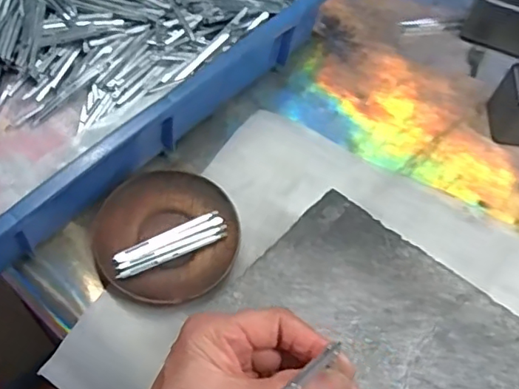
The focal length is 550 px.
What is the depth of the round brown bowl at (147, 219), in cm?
43.9
